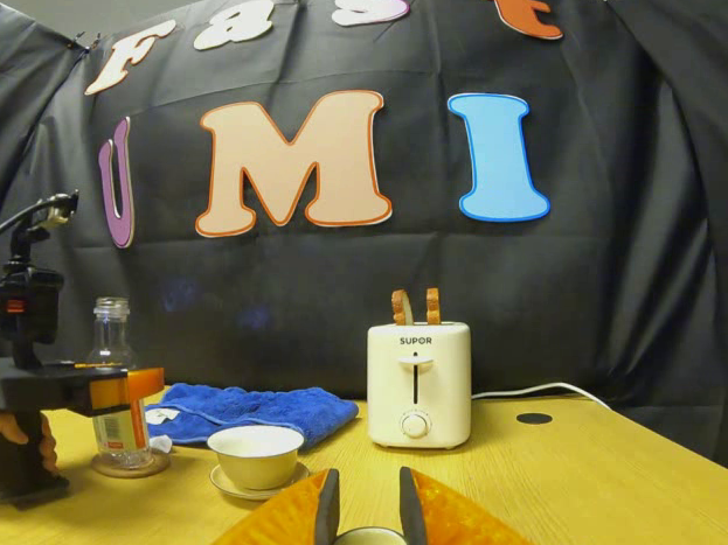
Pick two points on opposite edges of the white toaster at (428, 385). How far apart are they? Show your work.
Real span ≈ 12.5 cm
Edge pixels: (367, 385), (470, 385)
Apparent span = 470 − 367 = 103 px
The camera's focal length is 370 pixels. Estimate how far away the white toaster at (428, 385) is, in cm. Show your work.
Distance = focal length × real span ÷ apparent span = 370 × 12.5 ÷ 103 = 44.9 cm
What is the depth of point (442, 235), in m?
0.63
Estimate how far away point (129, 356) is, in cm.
32.7
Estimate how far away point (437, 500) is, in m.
0.11
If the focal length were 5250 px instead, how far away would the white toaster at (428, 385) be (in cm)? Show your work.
Distance = focal length × real span ÷ apparent span = 5250 × 12.5 ÷ 103 = 637.1 cm
